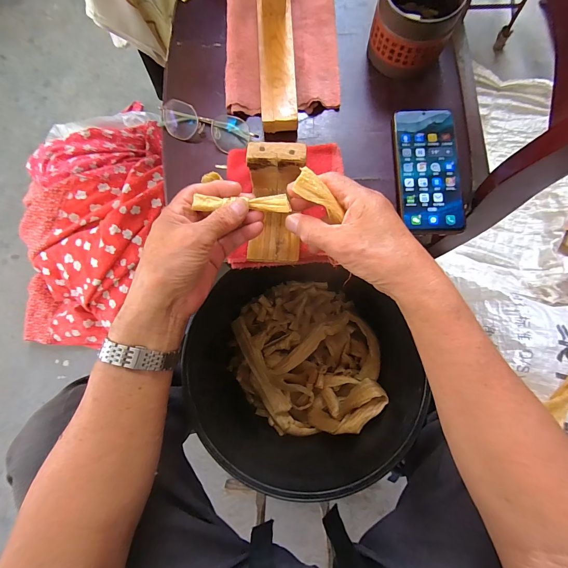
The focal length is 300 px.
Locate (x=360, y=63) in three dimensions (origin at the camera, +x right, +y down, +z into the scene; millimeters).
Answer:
(104, -300, 406)

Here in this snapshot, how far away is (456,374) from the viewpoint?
23.3 centimetres

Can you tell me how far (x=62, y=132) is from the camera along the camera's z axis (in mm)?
727

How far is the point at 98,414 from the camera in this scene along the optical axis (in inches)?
9.08

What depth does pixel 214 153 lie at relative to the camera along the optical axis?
390 millimetres

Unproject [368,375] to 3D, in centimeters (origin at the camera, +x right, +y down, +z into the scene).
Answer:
(16.1, 17.3, 56.8)

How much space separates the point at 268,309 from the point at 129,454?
1.154 feet

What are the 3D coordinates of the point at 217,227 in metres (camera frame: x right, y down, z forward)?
(-0.059, -0.051, 0.266)

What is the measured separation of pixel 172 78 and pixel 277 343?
447 millimetres

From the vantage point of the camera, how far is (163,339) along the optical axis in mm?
259

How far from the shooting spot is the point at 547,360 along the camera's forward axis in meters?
0.485

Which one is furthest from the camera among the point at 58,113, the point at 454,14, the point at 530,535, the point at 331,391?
the point at 58,113

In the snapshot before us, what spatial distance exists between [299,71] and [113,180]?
1.554ft

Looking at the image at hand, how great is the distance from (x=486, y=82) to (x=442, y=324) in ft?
2.976

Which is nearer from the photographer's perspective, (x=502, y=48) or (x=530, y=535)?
(x=530, y=535)

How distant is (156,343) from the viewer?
0.834 ft

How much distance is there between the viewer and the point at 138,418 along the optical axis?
24.8cm

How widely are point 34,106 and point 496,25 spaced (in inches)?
55.80

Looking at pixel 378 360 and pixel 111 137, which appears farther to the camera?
pixel 111 137

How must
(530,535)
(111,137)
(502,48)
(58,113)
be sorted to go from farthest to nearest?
(58,113) > (502,48) > (111,137) > (530,535)

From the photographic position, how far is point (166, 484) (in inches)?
12.90

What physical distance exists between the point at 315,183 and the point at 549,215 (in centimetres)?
79.0

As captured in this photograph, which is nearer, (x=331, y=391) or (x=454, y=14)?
(x=454, y=14)
